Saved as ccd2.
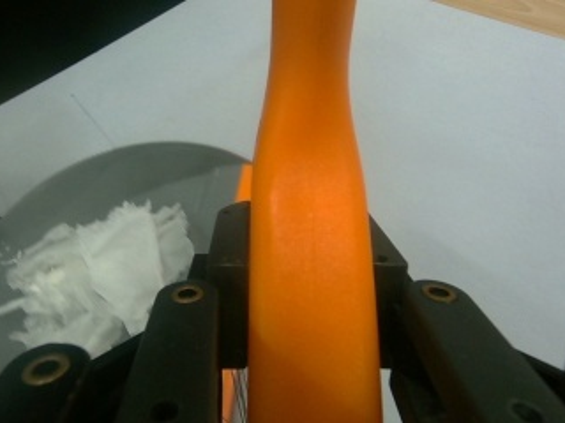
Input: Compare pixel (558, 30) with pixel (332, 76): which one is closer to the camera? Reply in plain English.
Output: Between pixel (558, 30) and pixel (332, 76), the one that comes first in depth is pixel (332, 76).
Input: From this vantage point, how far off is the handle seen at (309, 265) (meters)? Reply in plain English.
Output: The z-distance from the camera to the handle seen at (309, 265) is 0.07 m.
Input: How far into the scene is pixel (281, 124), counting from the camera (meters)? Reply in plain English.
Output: The distance from the camera to pixel (281, 124) is 0.09 m.
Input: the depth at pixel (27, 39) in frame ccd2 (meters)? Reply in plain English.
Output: The distance between the lens and pixel (27, 39) in frame ccd2 is 0.37 m.
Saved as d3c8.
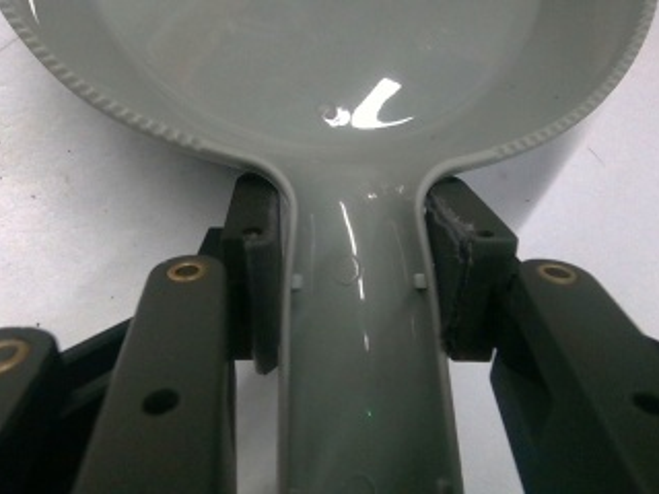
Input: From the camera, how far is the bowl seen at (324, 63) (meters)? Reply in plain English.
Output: The distance between the lens and the bowl seen at (324, 63) is 0.13 m.
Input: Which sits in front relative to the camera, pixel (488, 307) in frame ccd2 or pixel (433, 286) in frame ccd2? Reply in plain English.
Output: Between pixel (488, 307) in frame ccd2 and pixel (433, 286) in frame ccd2, the one more in the foreground is pixel (433, 286) in frame ccd2.
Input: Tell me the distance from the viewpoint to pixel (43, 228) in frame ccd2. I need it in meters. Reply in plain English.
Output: In camera coordinates, pixel (43, 228) in frame ccd2 has a depth of 0.23 m.
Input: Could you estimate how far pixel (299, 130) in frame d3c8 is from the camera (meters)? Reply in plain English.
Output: The picture puts pixel (299, 130) in frame d3c8 at a depth of 0.12 m.
